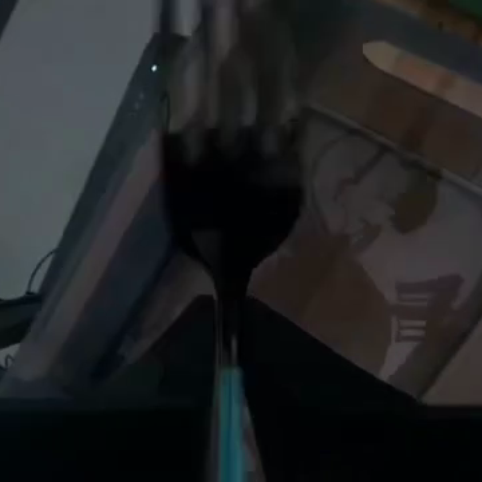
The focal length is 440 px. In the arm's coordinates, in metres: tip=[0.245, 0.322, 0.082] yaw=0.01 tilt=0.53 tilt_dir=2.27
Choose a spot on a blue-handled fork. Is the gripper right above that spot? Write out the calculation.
Blue-handled fork: pixel (225, 226)
Spot straight below the gripper: (287, 298)
Gap right in the image ≈ 0.003 m
Gap up in the image ≈ 0.023 m
Image right, in the arm's axes = (cos(yaw), sin(yaw)) = (cos(0.01), sin(0.01)) = (1.000, 0.010)
Image up, in the arm's axes = (-sin(yaw), cos(yaw)) = (-0.010, 1.000)
Move = gap right × image right + gap up × image up = 0.003 × (1.000, 0.010) + 0.023 × (-0.010, 1.000) = (0.003, 0.023) m
New position = tip + move = (0.245, 0.322) + (0.003, 0.023) = (0.248, 0.345) m
Distance to move = √(0.003² + 0.023²) = 0.023 m
Lined up (within 0.02 m)? 0.023 ≥ 0.02, so no
